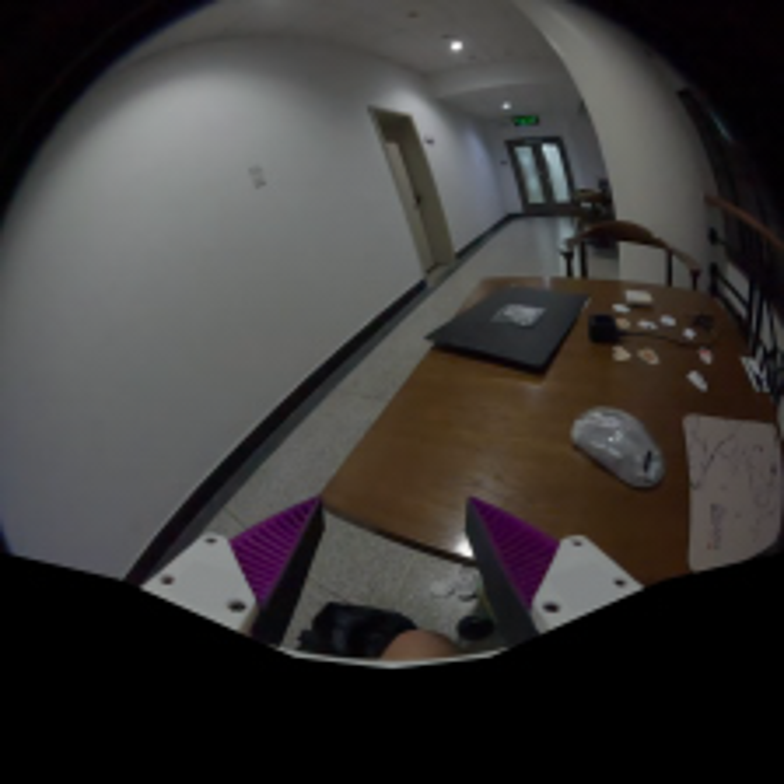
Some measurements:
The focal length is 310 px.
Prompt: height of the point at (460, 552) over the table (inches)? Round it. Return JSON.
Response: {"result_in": 0}

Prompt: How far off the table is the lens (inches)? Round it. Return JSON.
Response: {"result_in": 11}

